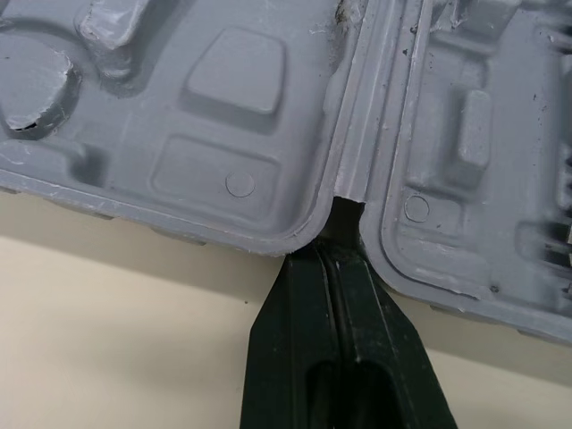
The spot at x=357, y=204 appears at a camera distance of 8.5 centimeters.
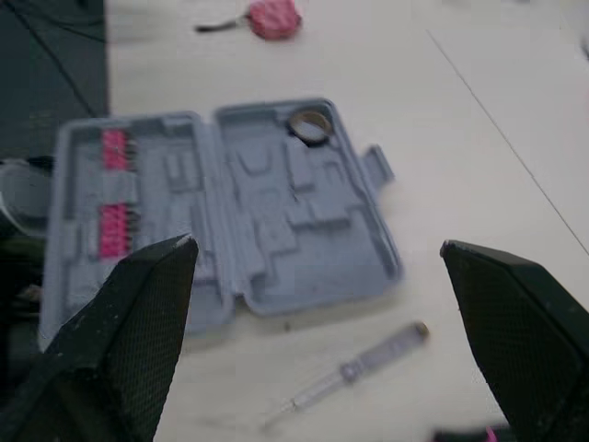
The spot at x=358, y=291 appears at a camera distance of 25.7 centimeters.
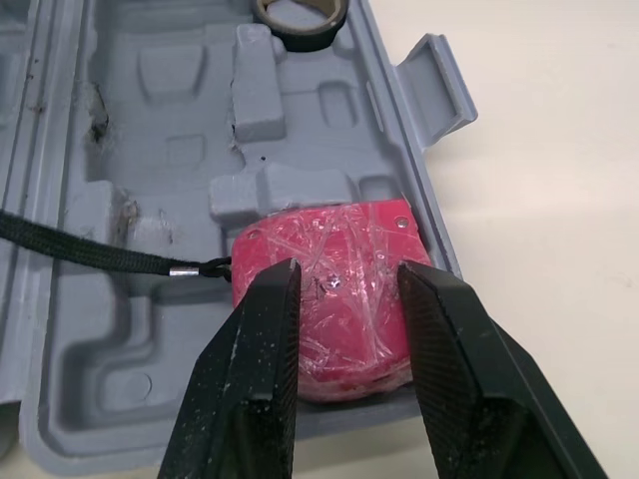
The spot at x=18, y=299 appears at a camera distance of 10.4 centimeters.
